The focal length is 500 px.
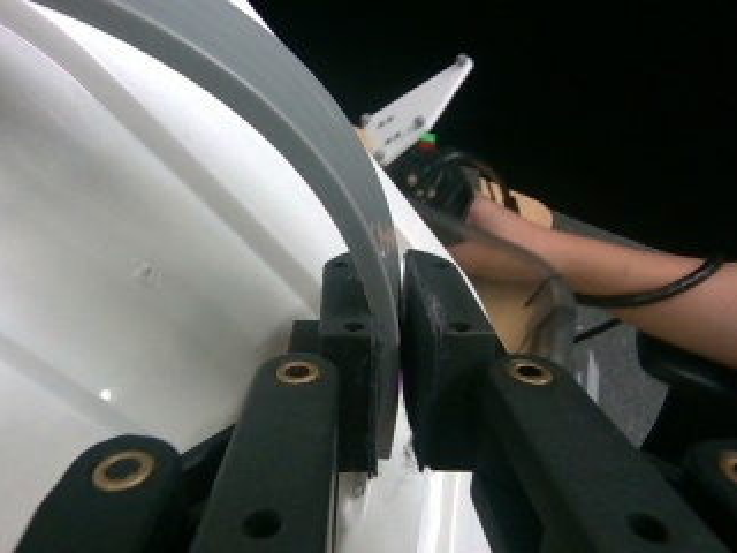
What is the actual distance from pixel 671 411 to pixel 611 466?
0.510m

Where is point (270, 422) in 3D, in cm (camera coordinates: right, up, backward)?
(-1.3, -1.9, -6.4)

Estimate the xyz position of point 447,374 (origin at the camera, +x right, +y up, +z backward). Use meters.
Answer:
(0.013, -0.016, -0.081)

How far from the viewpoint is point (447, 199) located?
0.362 meters

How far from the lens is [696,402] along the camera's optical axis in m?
0.455

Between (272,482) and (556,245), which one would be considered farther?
(556,245)

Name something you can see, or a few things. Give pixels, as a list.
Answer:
- grey handle strip (312, 148)
- white lid (24, 231)

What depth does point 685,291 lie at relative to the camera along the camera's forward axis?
42.4 centimetres

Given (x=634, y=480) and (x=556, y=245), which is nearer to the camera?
(x=634, y=480)

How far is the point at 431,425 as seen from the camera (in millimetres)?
84

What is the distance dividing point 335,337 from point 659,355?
459 mm

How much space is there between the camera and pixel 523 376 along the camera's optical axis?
7.6 centimetres

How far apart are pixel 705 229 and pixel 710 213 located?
5.0 cm

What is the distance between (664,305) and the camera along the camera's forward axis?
42.8 cm

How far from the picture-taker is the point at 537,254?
40.9 centimetres

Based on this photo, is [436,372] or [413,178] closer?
[436,372]

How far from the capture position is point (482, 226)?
1.304 feet
